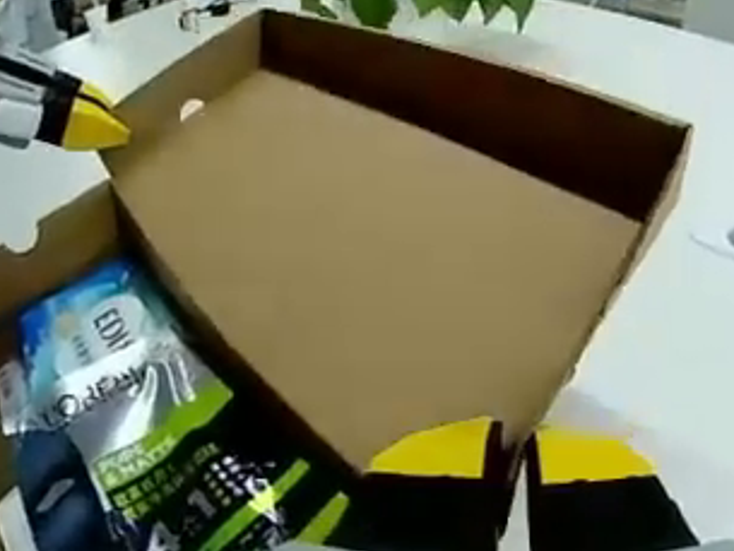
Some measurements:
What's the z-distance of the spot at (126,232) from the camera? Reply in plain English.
Close to 31.3 centimeters.
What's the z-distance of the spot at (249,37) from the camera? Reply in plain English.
Close to 32.4 centimeters.
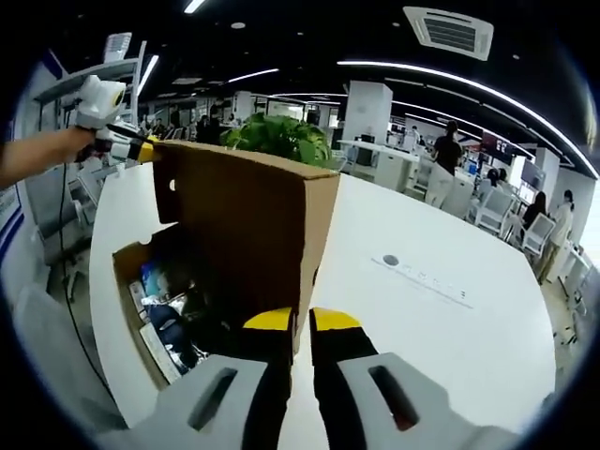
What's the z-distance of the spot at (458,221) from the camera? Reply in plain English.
Close to 68.1 centimeters.
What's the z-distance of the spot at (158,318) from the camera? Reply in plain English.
Close to 17.6 centimeters.
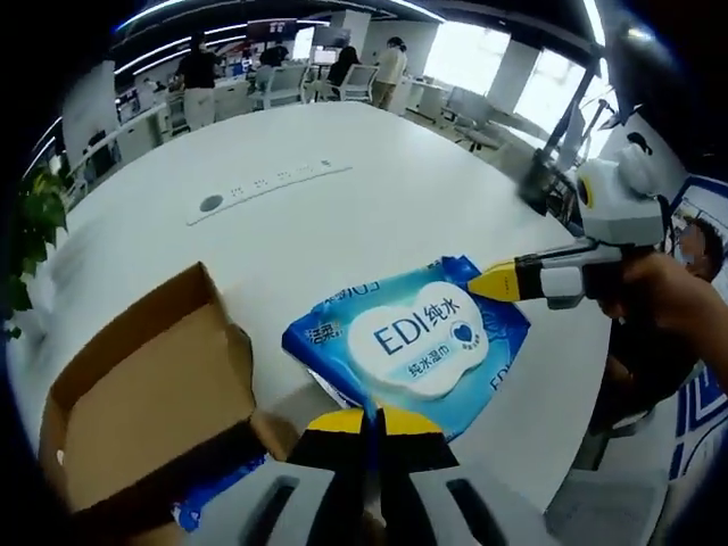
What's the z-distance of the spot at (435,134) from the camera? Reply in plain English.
Close to 62.9 centimeters.
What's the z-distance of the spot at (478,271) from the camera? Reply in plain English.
Close to 19.7 centimeters.
